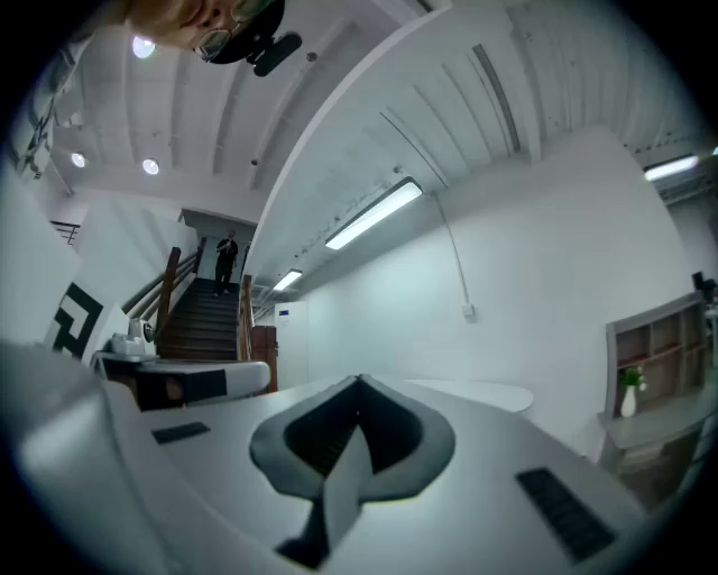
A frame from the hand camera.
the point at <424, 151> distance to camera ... 1.18 m.
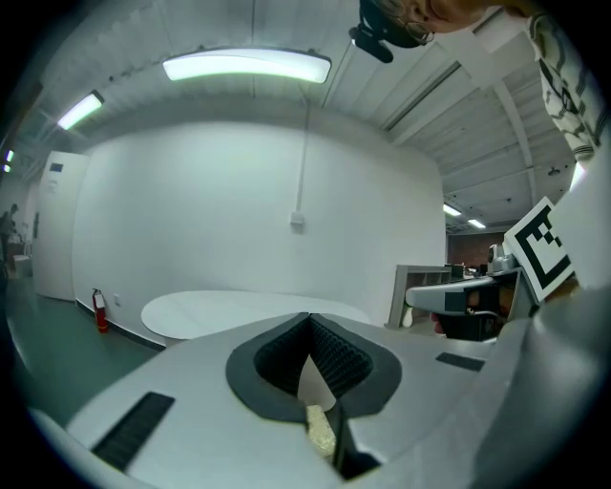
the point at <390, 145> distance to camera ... 1.38 m.
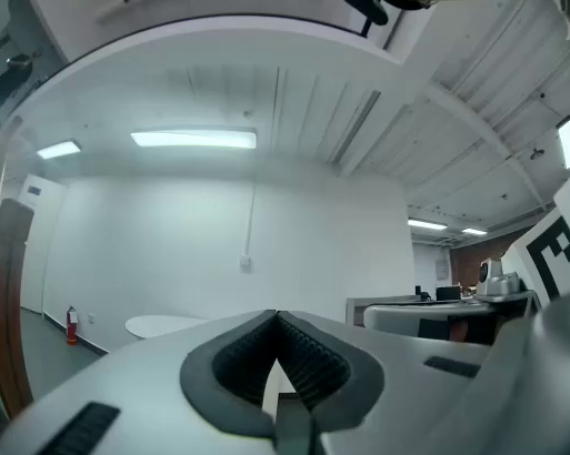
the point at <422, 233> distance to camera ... 3.37 m.
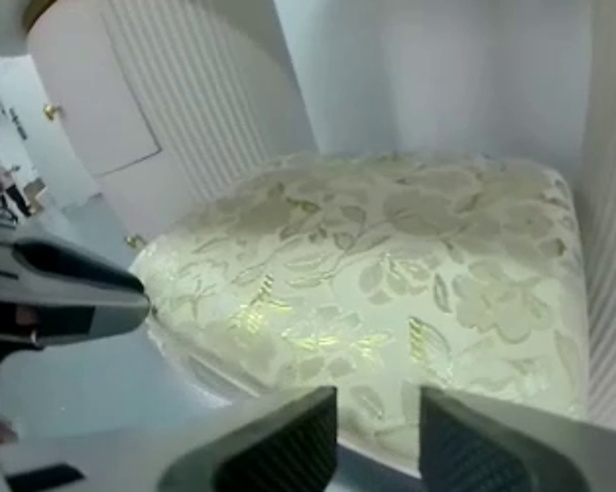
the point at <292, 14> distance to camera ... 0.61 m.
